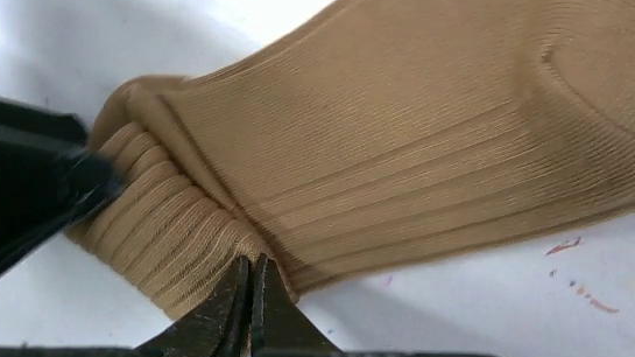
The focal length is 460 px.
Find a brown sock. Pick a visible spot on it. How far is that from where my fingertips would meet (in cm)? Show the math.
Where the fingertips would meet: at (255, 270), depth: about 14.9 cm
Brown sock: at (446, 113), depth: about 12.6 cm
Forward = object depth - fingertip depth = 12.6 - 14.9 = -2.3 cm
Right of the fingertips: about 5.4 cm
Down from the fingertips: about -4.6 cm
Straight-line distance = sqrt(forward^2 + right^2 + down^2) = sqrt((-2.3)^2 + 5.4^2 + (-4.6)^2) = 7.5 cm
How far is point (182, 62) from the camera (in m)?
0.165
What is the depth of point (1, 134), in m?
0.119
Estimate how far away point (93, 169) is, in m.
0.136
